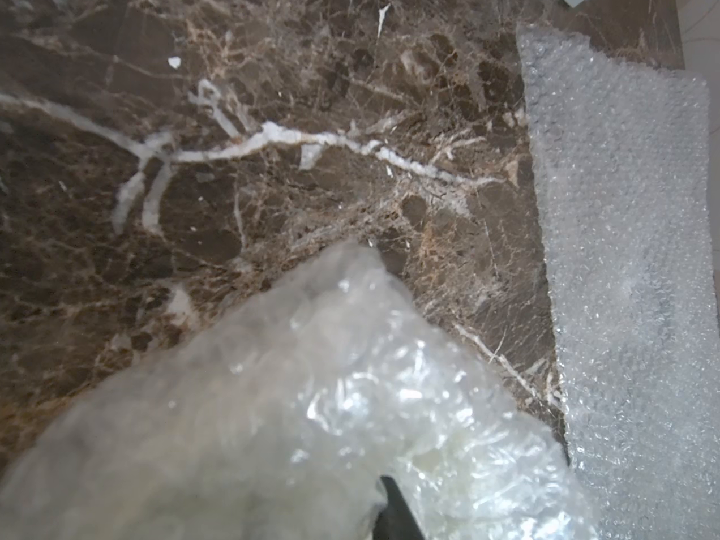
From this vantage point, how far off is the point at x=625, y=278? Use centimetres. 30 cm
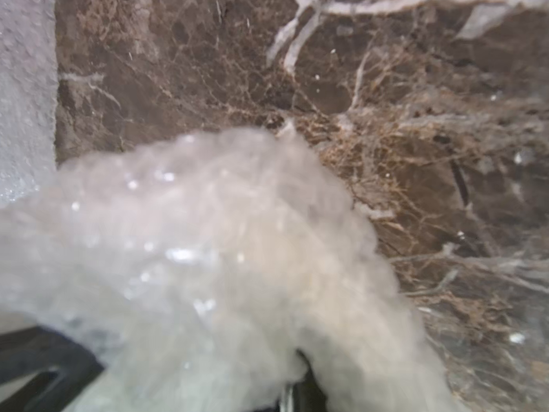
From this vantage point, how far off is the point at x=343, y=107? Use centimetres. 10 cm
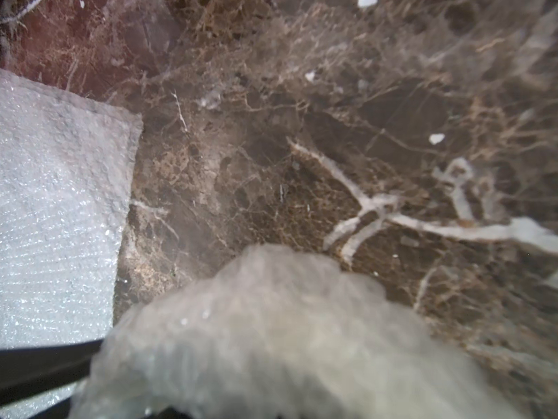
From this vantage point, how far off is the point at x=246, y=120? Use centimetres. 12 cm
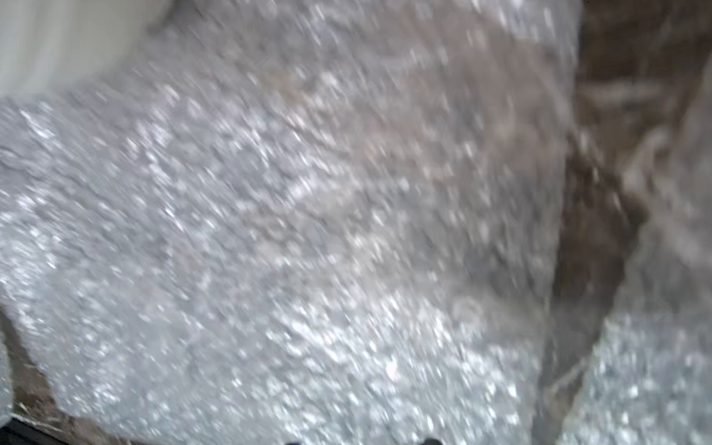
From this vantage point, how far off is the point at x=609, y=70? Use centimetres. 11 cm
